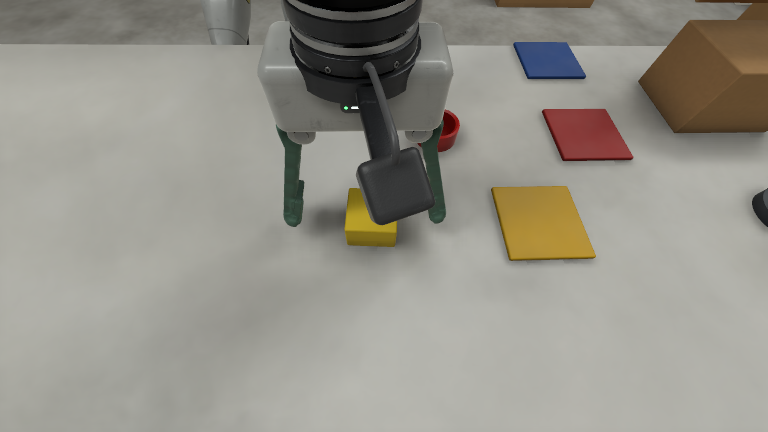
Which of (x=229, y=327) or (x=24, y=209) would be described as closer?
(x=229, y=327)

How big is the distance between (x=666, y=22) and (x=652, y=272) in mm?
2618

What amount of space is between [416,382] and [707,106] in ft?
1.55

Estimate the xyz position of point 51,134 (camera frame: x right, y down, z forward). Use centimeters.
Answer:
(-41.8, -10.2, 38.3)

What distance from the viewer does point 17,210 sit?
32.8 centimetres

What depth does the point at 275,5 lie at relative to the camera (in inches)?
76.88

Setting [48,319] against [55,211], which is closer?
[48,319]

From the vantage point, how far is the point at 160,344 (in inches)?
10.45

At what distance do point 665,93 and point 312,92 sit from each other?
0.51 m

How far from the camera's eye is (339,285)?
296 millimetres

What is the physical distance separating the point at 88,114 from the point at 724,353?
75.2 centimetres

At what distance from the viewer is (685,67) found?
0.39 m

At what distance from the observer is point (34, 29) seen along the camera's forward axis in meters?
1.76

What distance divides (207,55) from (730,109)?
718 mm

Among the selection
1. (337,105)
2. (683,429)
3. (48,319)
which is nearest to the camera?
(337,105)

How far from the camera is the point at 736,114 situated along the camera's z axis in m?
0.39

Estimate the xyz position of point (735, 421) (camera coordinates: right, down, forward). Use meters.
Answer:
(0.285, 0.167, 0.248)

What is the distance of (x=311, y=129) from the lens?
179mm

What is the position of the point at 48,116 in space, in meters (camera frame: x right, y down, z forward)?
(-0.439, -0.130, 0.399)

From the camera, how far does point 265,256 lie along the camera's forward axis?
0.31 metres

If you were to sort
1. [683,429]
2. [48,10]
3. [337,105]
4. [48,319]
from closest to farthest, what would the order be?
[337,105], [683,429], [48,319], [48,10]

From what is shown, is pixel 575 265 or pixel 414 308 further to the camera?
pixel 575 265

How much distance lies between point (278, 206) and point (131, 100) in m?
0.28
